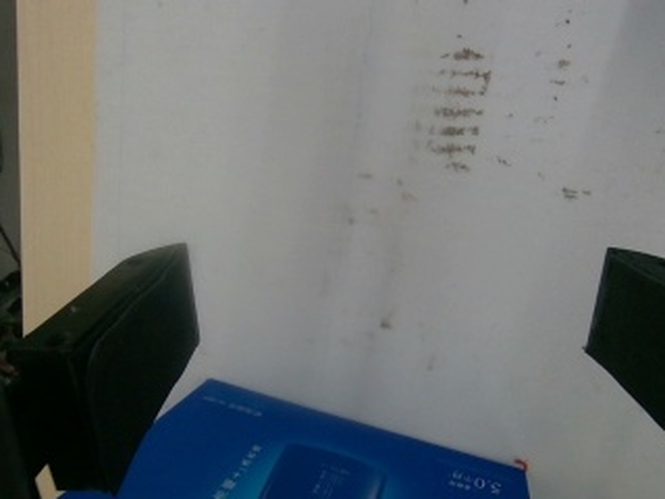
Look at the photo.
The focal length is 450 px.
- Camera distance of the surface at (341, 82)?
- 28.9 centimetres
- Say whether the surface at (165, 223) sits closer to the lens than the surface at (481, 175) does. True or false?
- false
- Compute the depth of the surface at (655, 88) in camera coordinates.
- 24.4 centimetres
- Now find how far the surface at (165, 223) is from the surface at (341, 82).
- 16.8 centimetres
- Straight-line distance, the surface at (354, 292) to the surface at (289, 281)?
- 4.8 centimetres
